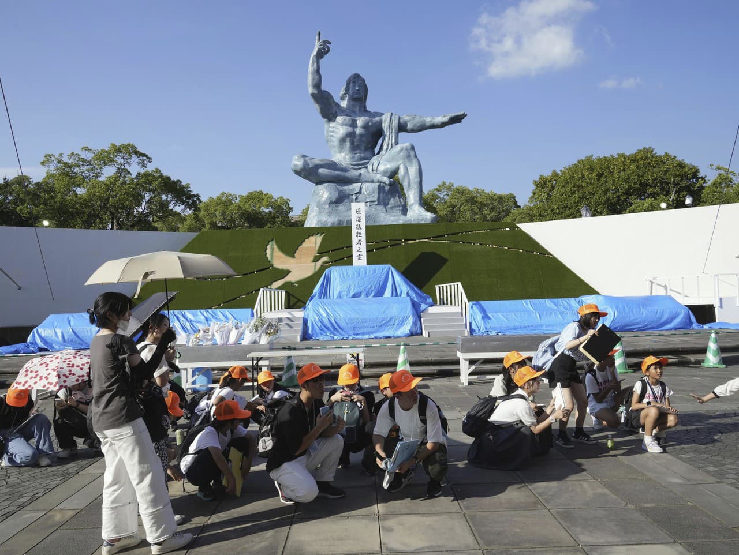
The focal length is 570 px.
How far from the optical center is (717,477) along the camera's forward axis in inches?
142

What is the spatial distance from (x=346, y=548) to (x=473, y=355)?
16.1 ft

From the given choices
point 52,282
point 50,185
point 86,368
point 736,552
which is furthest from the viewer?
point 50,185

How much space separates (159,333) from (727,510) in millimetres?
3388

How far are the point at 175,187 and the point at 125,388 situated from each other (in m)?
26.9

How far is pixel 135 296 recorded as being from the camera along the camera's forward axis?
356 cm

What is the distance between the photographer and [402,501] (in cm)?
336

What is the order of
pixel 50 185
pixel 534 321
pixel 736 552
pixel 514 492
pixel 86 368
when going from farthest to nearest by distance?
pixel 50 185, pixel 534 321, pixel 86 368, pixel 514 492, pixel 736 552

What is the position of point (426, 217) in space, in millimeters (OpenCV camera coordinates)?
(1811, -1884, 17891)

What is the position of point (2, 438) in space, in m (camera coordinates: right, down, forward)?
(-2.87, 1.26, 4.43)

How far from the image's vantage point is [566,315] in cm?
1173

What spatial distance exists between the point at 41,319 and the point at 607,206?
24412 mm

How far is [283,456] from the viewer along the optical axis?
335 centimetres

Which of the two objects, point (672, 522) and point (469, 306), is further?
point (469, 306)

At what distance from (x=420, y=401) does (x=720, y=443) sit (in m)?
2.62

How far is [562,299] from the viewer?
41.2 feet

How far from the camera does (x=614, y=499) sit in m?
3.27

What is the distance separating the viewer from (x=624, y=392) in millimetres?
4867

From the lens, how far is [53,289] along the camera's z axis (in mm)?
15234

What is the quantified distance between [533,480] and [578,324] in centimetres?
142

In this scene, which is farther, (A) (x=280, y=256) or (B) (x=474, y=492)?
(A) (x=280, y=256)

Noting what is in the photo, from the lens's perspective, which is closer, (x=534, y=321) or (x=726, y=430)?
(x=726, y=430)

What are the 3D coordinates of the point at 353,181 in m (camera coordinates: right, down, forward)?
(-0.51, -3.09, 18.22)
